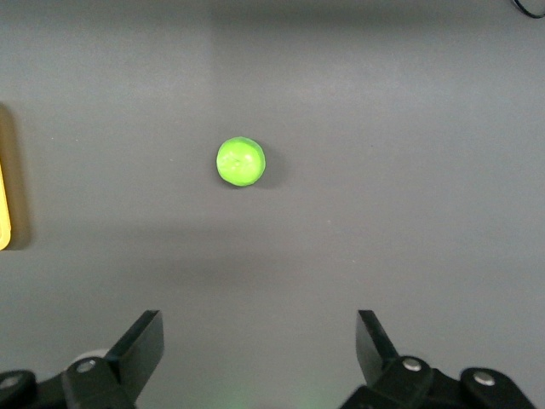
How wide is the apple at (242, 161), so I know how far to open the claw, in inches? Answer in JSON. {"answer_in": 3.1}
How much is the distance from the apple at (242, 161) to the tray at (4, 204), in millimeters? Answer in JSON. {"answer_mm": 433}
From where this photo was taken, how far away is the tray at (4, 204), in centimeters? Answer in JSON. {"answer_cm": 56.9}
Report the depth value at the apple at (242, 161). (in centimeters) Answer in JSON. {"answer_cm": 49.7}
